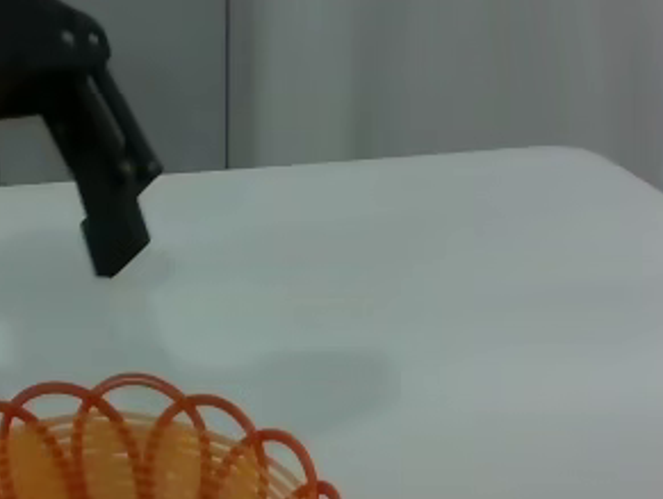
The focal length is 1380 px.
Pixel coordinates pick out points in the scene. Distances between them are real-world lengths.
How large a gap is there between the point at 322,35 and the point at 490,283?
0.664m

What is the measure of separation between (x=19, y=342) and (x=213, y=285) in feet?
0.334

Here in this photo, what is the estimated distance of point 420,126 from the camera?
1.110m

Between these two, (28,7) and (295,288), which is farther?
(295,288)

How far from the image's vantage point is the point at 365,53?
1195mm

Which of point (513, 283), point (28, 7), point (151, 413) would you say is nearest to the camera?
point (28, 7)

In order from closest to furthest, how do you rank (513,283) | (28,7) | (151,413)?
(28,7) → (151,413) → (513,283)

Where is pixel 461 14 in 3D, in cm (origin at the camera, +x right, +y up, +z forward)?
(9.2, 16.9, 103.1)

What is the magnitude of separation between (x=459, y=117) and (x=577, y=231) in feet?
1.117

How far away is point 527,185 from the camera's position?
0.778m

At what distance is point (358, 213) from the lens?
0.725 meters

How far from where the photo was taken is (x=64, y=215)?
0.701 metres

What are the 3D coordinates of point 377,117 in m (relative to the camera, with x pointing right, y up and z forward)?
(0.038, 0.111, 1.183)

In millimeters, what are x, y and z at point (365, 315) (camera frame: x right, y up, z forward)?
(15, -29, 614)

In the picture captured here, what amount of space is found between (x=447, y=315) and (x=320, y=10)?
70.6 centimetres

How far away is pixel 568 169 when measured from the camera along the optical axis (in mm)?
806

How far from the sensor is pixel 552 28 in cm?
91.8

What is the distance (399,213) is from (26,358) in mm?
242

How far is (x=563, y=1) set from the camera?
2.966 ft

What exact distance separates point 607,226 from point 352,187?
0.441 feet

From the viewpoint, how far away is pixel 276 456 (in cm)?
50.1

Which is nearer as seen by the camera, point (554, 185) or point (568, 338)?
point (568, 338)
